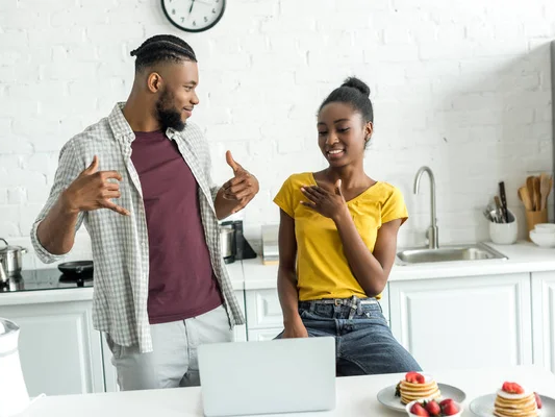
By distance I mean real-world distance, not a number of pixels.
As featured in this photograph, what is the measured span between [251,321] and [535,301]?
47.5 inches

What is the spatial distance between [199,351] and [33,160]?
2.19 m

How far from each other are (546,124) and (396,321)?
1281mm

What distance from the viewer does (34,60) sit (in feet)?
12.1

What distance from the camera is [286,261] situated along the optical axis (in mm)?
2557

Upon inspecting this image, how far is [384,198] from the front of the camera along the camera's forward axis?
2.51 metres

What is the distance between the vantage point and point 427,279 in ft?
11.1

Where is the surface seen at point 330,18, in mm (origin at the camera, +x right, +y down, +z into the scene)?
(244, -875, 3744)

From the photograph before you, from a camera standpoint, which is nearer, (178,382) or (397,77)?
(178,382)

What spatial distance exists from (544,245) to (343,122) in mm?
1670

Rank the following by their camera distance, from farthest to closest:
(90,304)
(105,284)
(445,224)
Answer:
(445,224) → (90,304) → (105,284)

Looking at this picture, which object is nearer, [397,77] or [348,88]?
[348,88]

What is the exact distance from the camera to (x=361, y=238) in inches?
96.0

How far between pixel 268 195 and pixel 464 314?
1.05 m

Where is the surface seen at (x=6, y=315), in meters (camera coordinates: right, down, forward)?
(-1.10, 0.43, 3.29)

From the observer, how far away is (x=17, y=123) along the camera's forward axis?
145 inches

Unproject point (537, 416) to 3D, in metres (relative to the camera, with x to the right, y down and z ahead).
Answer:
(0.56, 0.45, 1.75)

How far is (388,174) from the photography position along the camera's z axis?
3862 millimetres

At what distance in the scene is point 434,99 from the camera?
12.6 feet

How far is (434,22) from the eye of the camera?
12.4 ft

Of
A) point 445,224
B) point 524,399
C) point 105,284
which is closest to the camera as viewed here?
point 524,399

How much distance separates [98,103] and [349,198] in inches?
64.9

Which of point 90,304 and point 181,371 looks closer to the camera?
point 181,371
